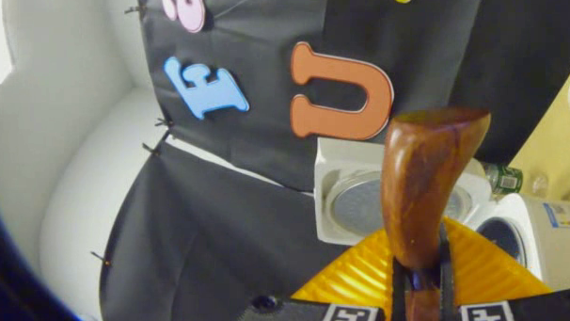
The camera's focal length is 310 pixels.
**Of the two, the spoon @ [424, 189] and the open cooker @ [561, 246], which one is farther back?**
The open cooker.

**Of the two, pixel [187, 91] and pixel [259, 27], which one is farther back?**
Pixel [187, 91].

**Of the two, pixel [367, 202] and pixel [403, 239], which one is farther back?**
Pixel [367, 202].

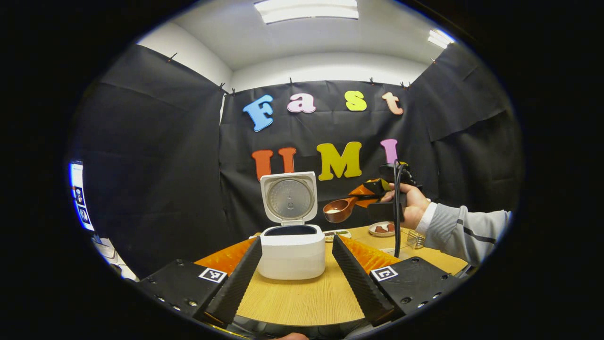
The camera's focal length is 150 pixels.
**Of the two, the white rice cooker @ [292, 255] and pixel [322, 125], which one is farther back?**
Pixel [322, 125].

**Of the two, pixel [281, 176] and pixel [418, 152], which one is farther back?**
Pixel [418, 152].

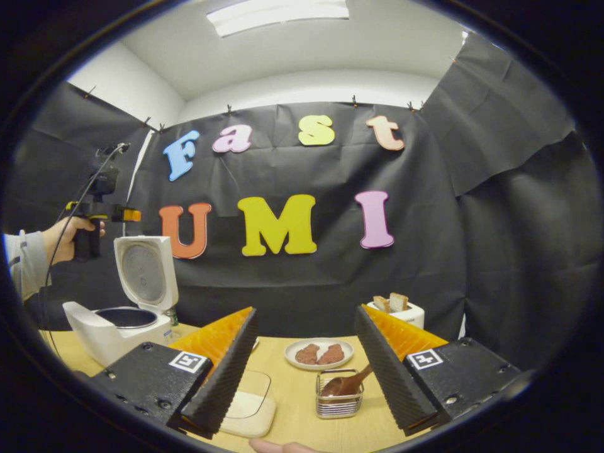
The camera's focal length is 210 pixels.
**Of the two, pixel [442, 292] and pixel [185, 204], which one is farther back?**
Pixel [185, 204].

